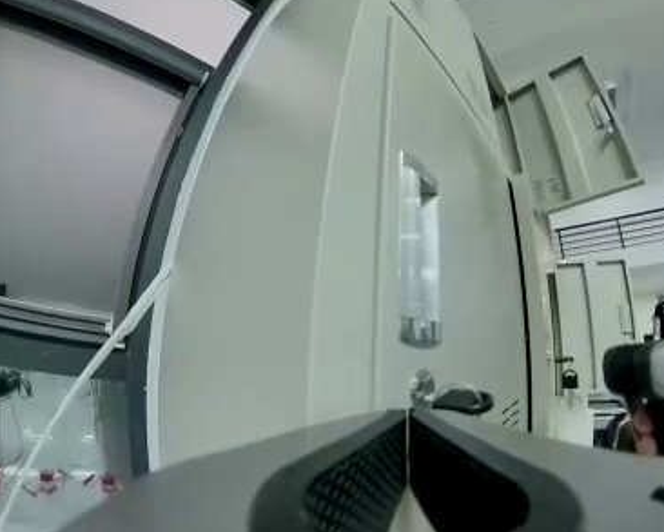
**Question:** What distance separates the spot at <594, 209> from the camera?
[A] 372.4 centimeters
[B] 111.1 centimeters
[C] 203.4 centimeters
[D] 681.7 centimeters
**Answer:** A

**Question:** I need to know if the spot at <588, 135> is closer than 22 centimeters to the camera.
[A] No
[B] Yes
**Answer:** A

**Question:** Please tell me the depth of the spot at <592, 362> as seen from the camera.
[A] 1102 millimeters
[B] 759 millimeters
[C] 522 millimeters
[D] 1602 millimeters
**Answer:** C

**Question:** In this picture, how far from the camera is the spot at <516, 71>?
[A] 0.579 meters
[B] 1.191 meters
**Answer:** B

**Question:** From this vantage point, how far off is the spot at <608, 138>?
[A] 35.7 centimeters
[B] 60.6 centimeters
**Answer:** A

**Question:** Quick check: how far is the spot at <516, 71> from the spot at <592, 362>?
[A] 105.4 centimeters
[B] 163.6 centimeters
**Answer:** B

